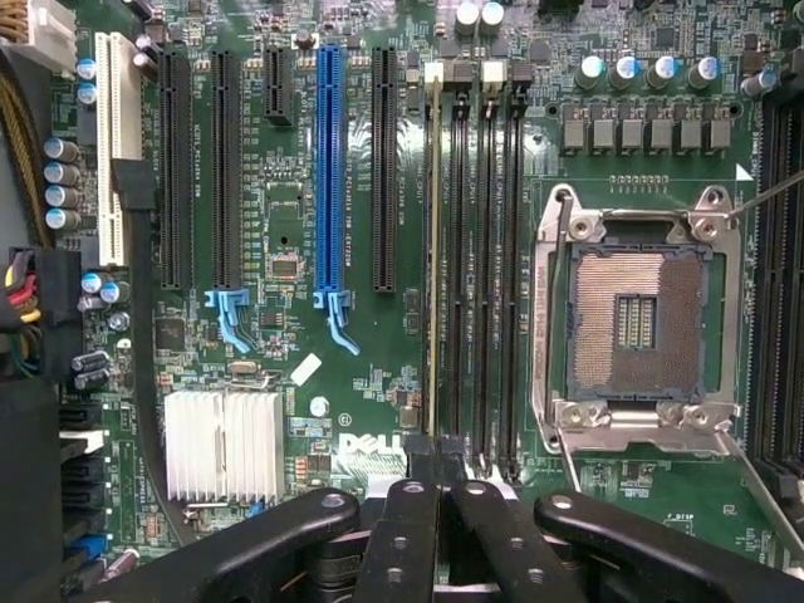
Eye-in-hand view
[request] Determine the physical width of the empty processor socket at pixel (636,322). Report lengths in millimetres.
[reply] To grasp the empty processor socket at pixel (636,322), the gripper must open about 49 millimeters.
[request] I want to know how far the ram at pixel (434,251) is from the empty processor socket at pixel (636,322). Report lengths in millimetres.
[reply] Between the ram at pixel (434,251) and the empty processor socket at pixel (636,322), the distance is 81 millimeters.
